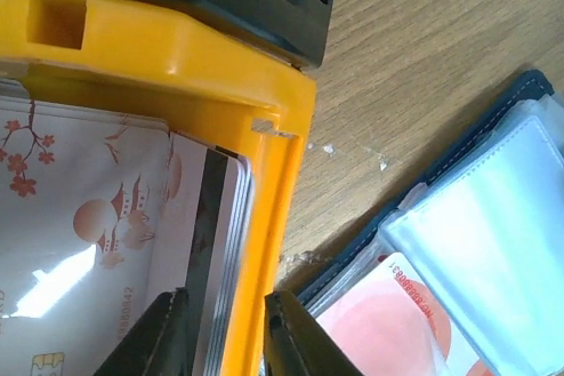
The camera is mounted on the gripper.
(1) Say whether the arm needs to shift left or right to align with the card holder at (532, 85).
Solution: right
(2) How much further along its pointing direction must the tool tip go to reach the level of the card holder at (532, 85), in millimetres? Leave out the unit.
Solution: 85
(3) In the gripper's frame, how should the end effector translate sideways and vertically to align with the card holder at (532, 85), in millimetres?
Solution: 111 to the right and 27 up
